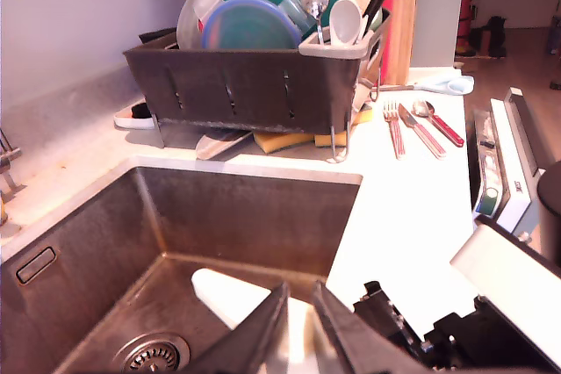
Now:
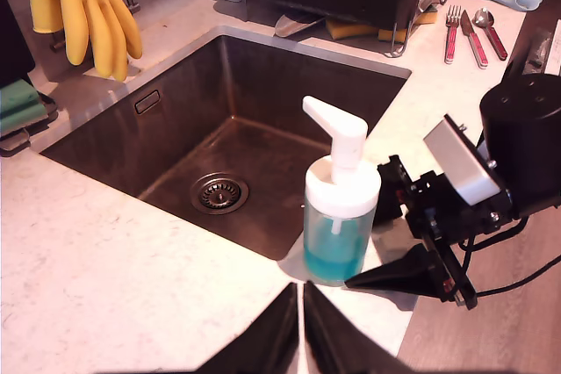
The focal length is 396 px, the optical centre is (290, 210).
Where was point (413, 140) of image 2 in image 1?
[391, 265]
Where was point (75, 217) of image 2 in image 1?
out of view
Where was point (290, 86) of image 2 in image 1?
[225, 210]
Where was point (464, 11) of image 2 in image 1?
[400, 105]
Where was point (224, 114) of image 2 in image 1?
[152, 253]
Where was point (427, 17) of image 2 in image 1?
[362, 115]
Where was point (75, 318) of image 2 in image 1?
out of view
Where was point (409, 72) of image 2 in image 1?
[360, 177]
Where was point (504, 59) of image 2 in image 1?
[461, 145]
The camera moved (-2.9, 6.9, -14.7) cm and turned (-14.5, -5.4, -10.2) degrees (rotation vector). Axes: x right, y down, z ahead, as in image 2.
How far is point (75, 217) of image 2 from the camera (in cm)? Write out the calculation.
Match in image 1: out of view, so can't triangulate
Depth by eye ≈ 43.7 cm
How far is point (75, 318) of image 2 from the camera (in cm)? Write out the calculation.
Match in image 1: out of view, so can't triangulate
Depth by eye ≈ 35.4 cm
